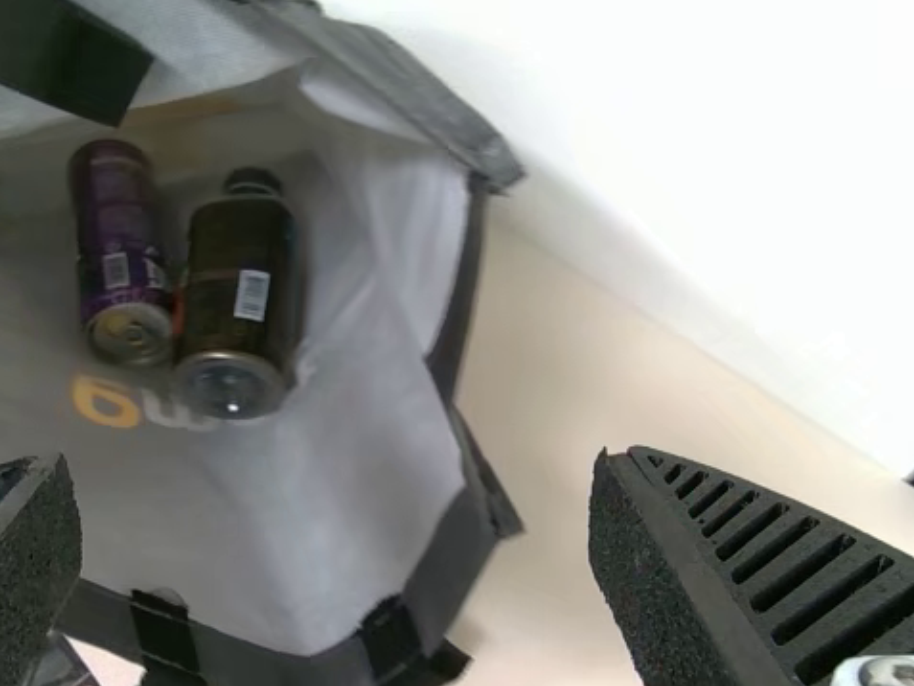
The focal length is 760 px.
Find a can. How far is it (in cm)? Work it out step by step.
Location: (115, 205)
Opposite edges: (77, 257), (163, 249)
Span in the image = √((163 - 77)² + (257 - 249)²) = 86 px
Actual span ≈ 4.9 cm
Distance from the camera = focal length · actual span / span in the image = 760 · 4.9 / 86 = 43.3 cm
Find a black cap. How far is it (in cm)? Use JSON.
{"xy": [244, 181], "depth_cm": 48.3}
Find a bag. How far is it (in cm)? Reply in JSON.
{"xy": [282, 560], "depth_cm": 38.3}
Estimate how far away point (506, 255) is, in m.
0.504
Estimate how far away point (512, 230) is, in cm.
51.7
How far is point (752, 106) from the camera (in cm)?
34.5
